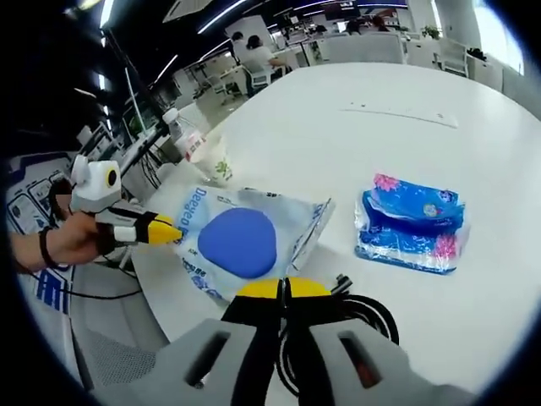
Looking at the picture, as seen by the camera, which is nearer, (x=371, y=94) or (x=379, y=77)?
(x=371, y=94)

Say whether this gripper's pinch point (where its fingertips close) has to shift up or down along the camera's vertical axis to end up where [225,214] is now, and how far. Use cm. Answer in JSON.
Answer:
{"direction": "up", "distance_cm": 3.6}

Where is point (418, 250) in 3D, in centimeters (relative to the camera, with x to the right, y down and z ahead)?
(14.7, 5.5, 14.0)

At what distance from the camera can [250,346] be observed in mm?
46

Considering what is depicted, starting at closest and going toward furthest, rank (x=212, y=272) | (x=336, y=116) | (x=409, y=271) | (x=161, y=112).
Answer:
(x=409, y=271), (x=212, y=272), (x=336, y=116), (x=161, y=112)

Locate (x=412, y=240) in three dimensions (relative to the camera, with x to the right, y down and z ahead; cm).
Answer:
(14.3, 4.5, 14.7)

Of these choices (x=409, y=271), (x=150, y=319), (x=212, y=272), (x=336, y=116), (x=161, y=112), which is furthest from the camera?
(x=161, y=112)

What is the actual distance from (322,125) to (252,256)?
1.009 ft

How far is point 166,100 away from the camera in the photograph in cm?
397.2

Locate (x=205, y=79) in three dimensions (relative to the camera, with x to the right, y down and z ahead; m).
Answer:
(-2.087, -3.454, 4.035)

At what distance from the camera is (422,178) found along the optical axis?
0.19 meters

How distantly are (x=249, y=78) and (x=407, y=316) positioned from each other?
3.46m

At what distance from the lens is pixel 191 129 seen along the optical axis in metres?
0.30

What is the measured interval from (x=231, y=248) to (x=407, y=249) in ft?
0.62

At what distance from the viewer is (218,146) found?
0.28m

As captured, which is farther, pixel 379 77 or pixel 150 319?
pixel 379 77

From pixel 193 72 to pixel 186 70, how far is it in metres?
0.26

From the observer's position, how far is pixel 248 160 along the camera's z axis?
369 millimetres

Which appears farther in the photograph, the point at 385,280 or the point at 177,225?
the point at 177,225

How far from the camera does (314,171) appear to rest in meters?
0.28

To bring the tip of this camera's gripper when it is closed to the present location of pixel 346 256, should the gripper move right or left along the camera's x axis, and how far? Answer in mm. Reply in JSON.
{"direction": "right", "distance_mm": 63}

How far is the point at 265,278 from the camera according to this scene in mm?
146

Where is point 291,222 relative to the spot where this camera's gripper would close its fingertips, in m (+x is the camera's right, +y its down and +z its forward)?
(0.001, -0.034, 0.032)

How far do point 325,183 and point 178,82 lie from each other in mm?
5820

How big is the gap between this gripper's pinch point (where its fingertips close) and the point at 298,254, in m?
0.01

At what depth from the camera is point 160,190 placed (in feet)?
1.55

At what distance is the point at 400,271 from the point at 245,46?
10.853 ft
